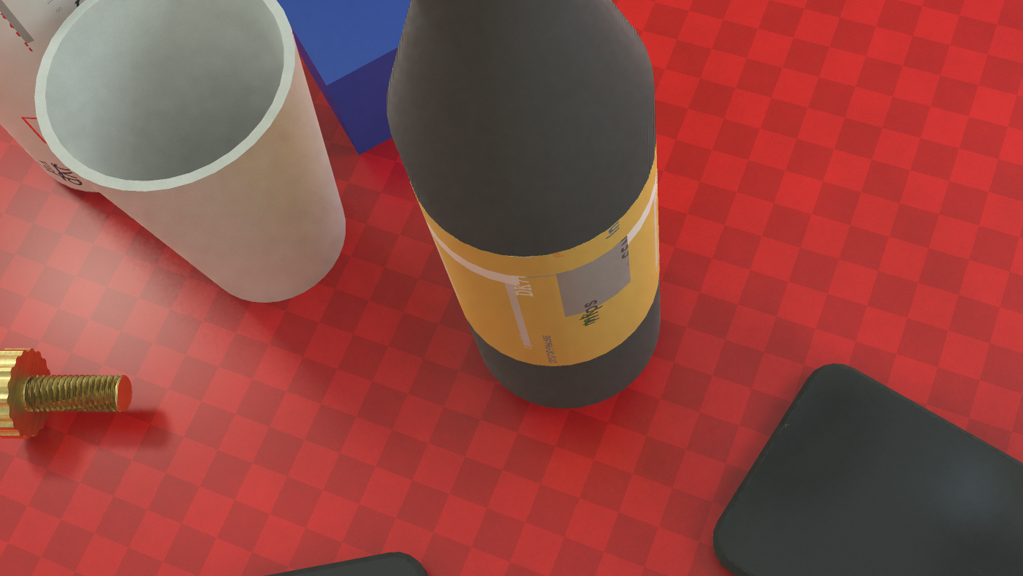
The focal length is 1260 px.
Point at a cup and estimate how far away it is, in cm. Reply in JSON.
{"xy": [187, 115], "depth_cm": 40.1}
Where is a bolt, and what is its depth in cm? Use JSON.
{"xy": [50, 393], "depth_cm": 39.7}
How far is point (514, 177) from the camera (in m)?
0.26
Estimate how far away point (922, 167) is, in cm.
41.3
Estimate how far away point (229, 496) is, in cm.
39.7
